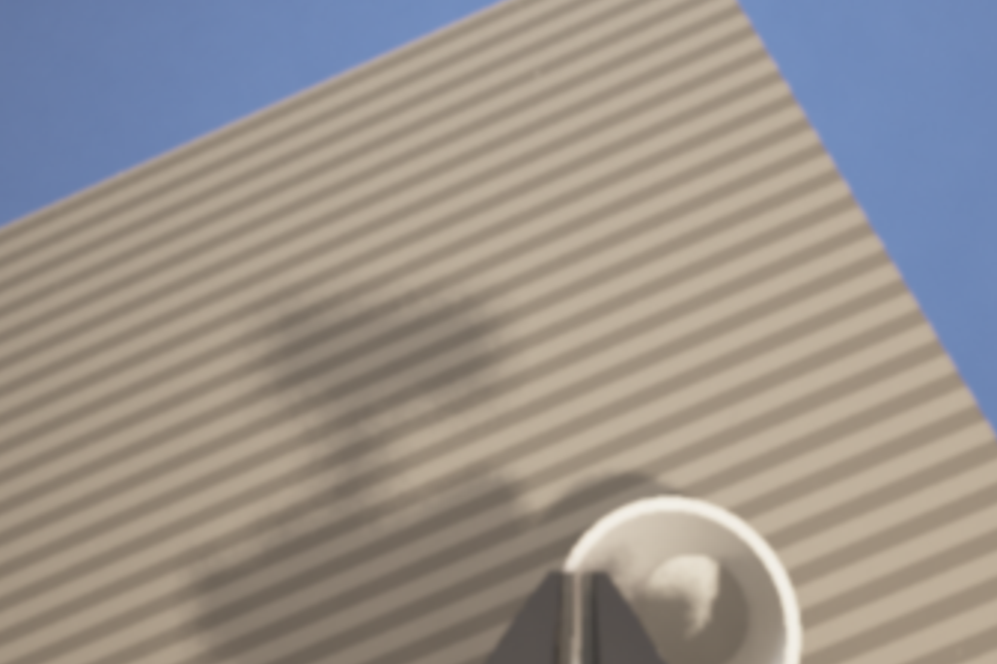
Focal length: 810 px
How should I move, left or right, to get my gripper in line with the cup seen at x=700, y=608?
Right
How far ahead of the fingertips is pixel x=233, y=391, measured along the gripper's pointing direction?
27 cm
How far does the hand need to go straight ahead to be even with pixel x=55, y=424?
28 cm
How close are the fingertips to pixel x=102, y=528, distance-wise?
37 cm
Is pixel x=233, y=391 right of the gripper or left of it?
Left
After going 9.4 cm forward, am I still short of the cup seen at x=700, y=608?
Yes
